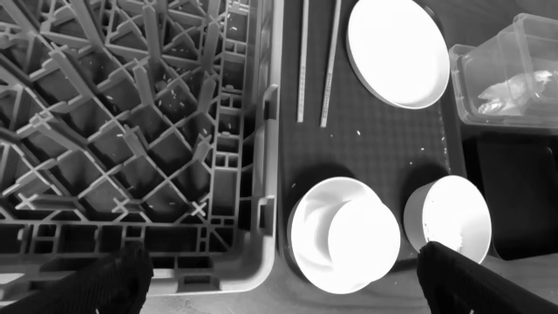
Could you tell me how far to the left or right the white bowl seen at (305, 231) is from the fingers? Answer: 0.025 meters right
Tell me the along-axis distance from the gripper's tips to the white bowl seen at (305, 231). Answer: 0.148 meters
